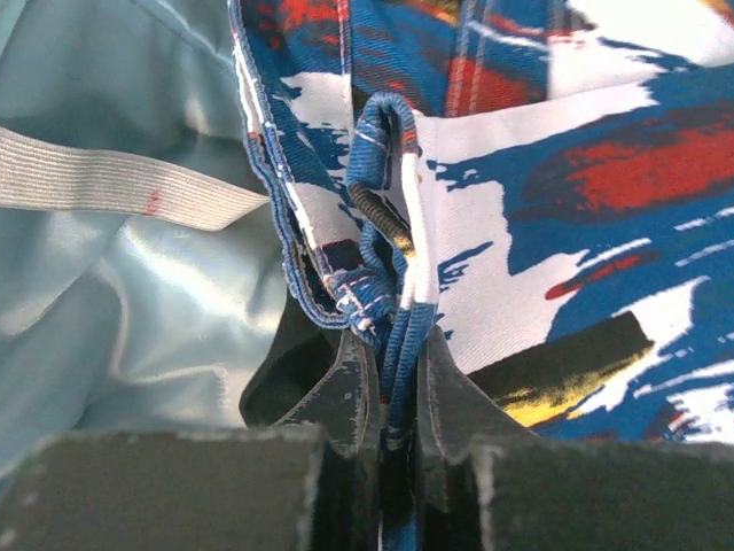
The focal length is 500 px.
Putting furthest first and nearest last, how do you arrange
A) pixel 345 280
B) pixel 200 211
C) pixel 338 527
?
1. pixel 200 211
2. pixel 345 280
3. pixel 338 527

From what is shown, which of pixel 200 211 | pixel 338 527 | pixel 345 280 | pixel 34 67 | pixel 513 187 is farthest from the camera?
pixel 200 211

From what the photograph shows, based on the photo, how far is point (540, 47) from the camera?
177 millimetres

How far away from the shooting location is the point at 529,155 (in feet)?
0.579

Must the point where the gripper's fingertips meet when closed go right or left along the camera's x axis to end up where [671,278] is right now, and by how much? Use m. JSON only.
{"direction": "right", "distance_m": 0.110}

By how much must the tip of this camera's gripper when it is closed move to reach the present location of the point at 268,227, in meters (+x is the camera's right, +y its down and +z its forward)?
(-0.054, -0.038, 0.078)

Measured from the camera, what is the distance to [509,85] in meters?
0.176

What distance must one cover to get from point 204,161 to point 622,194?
0.560 feet

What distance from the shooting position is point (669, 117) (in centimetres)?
18.3

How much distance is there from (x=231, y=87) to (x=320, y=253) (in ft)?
0.408

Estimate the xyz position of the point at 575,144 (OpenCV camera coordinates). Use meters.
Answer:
(0.078, -0.049, 0.179)

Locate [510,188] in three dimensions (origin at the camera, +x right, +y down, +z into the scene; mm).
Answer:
(52, -31, 175)

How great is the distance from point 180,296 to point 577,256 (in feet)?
0.567

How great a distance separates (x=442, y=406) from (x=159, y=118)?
169mm

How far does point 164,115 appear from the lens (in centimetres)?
19.9

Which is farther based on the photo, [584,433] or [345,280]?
[584,433]

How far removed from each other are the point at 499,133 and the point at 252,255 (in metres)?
0.119

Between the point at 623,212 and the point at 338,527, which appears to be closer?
the point at 338,527

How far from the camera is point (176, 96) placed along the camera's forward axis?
0.200m

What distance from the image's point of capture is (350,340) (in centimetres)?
12.0

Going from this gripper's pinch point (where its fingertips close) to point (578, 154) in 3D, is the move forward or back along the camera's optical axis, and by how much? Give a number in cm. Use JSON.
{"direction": "forward", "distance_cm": 3.0}

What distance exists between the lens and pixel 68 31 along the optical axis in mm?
148

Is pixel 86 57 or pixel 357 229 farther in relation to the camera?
pixel 86 57

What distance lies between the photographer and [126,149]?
0.189 m

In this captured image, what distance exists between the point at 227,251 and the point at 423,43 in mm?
121

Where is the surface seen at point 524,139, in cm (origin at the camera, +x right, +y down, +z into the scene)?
(5.8, -5.0, 17.6)

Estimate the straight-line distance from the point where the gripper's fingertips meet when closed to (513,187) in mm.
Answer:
69
